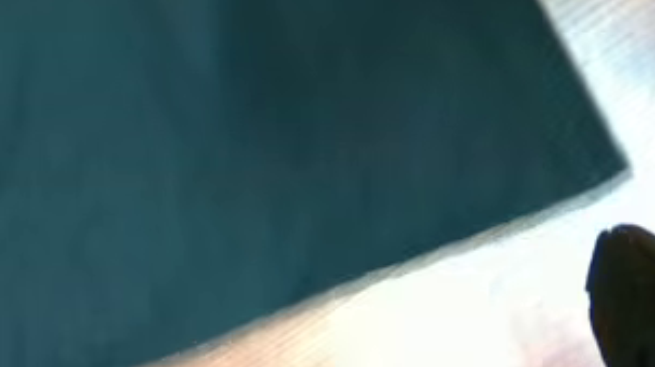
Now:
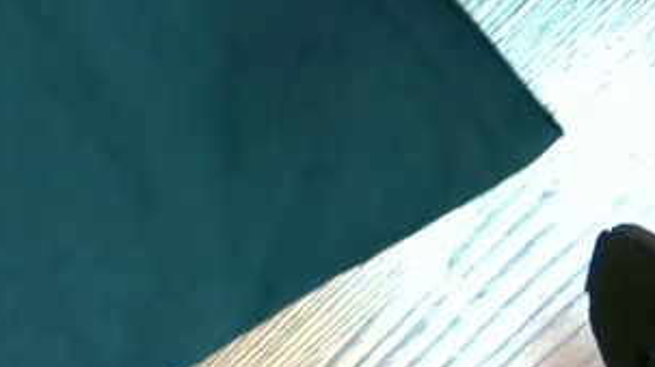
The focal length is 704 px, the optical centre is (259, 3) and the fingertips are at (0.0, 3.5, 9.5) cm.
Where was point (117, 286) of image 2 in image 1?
[154, 250]
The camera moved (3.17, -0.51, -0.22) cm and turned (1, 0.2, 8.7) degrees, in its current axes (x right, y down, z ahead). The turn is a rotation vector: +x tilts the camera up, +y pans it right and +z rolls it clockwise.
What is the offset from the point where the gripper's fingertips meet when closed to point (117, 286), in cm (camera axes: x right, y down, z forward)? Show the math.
Same point in image 1: (154, 250)
Lens distortion: small
With the camera's turn undone = (154, 250) rotated by (-1, -0.2, -8.7) degrees = (191, 277)
Disparity in x = 191 − 117 = 74 px
Pixels from centre = 191 − 259 = -68 px
Depth = (focal length × move right − pixels from centre × move ahead) / disparity = (704 × 3.17 − (-68) × (-0.22)) / 74 = (2231.68 − 14.96) / 74 = 2216.72 / 74 = 30.0 cm
Right of the camera = (x − centre x) × depth / focal length = (117 − 259) × 30.0 / 704 = -6.1 cm
Down from the camera = (y − centre y) × depth / focal length = (286 − 3) × 30.0 / 704 = 12.1 cm
From the fingertips = (right, down, depth) − fingertips = (-6.1, 12.1, 30.0) − (0.0, 3.5, 9.5) = (-6.1, 8.6, 20.5) cm
Between the fingers? no
